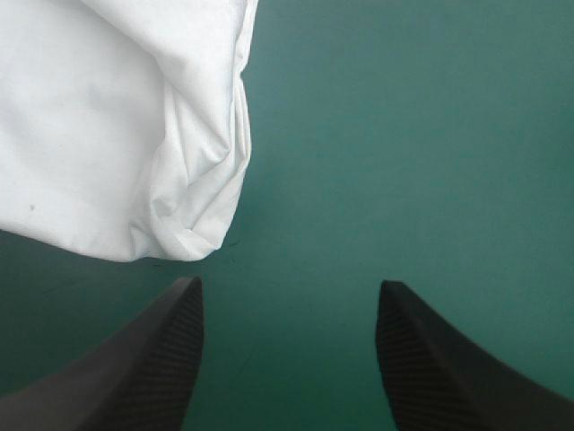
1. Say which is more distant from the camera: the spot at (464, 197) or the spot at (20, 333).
spot at (464, 197)
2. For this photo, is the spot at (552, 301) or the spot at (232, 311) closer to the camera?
spot at (232, 311)
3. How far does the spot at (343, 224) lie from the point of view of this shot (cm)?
27.5
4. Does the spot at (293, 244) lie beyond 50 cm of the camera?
No.
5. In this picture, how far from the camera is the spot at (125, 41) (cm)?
23.7
